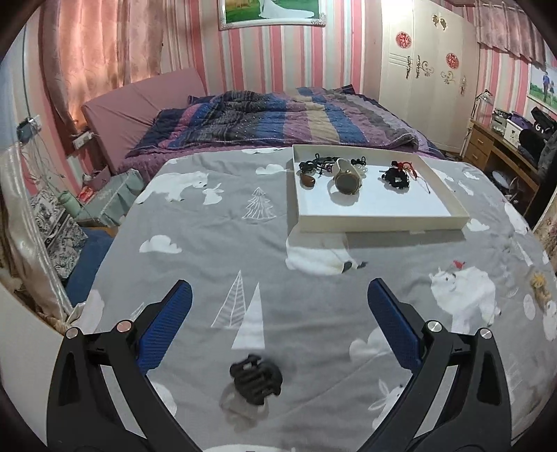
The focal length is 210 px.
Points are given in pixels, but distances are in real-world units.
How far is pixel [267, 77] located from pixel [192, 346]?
Approximately 300.0 cm.
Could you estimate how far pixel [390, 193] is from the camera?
Roughly 37.7 cm from the viewpoint.
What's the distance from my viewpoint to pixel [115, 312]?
It's roughly 20.7 cm from the lens.
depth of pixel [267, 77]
The depth is 238.2 cm.
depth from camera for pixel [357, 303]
Close to 22.6 cm.
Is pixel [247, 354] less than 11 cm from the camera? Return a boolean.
false
